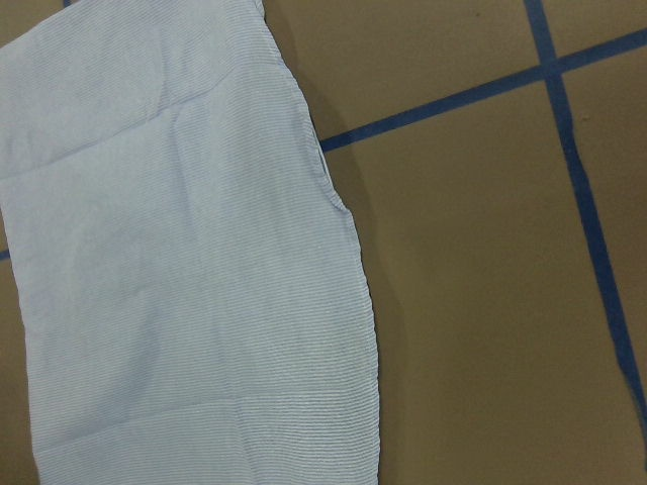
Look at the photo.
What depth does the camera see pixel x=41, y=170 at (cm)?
Approximately 48.1 cm.
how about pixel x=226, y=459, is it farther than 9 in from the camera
Yes.
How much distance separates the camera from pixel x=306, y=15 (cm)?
The depth is 36.8 cm.
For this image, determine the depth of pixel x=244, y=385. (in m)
The camera is 0.382 m from pixel x=244, y=385.
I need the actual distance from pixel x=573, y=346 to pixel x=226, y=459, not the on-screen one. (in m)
About 0.282 m apart.
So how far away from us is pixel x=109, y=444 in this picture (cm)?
About 43.9 cm from the camera.
